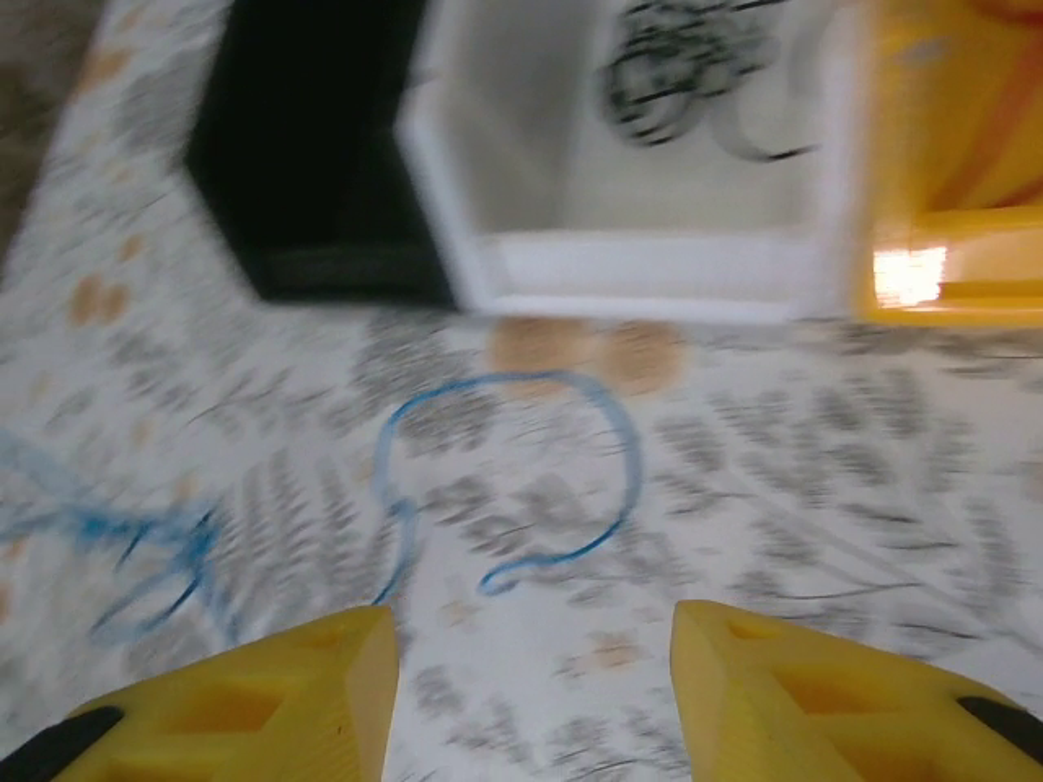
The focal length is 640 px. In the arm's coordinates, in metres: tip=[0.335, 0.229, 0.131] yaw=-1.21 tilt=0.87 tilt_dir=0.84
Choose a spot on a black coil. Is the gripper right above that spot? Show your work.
Black coil: at (686, 56)
Spot straight below the gripper: (717, 609)
Error right in the image ≈ 0.013 m (as if seen from straight overhead; perspective puts the point's pixel left of the landing spot)
Error up in the image ≈ 0.195 m
Image right, in the arm's axes = (cos(yaw), sin(yaw)) = (cos(-1.21), sin(-1.21)) = (0.353, -0.936)
Image up, in the arm's axes = (-sin(yaw), cos(yaw)) = (0.936, 0.353)
Move = error right · image right + error up · image up = 0.013 · (0.353, -0.936) + 0.195 · (0.936, 0.353) = (0.187, 0.057) m
Target = tip + move = (0.335, 0.229) + (0.187, 0.057) = (0.522, 0.286) m
Distance to move = √(0.187² + 0.057²) = 0.195 m
Lined up (within 0.02 m)? 0.195 ≥ 0.02, so no
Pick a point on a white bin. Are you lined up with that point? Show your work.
White bin: at (559, 219)
Spot straight below the gripper: (717, 609)
Error right in the image ≈ -0.043 m
Error up in the image ≈ 0.144 m
Image right, in the arm's axes = (cos(yaw), sin(yaw)) = (cos(-1.21), sin(-1.21)) = (0.353, -0.936)
Image up, in the arm's axes = (-sin(yaw), cos(yaw)) = (0.936, 0.353)
Move = error right · image right + error up · image up = -0.043 · (0.353, -0.936) + 0.144 · (0.936, 0.353) = (0.120, 0.091) m
Target = tip + move = (0.335, 0.229) + (0.120, 0.091) = (0.455, 0.320) m
Distance to move = √(0.120² + 0.091²) = 0.151 m
Lined up (within 0.02 m)? 0.151 ≥ 0.02, so no
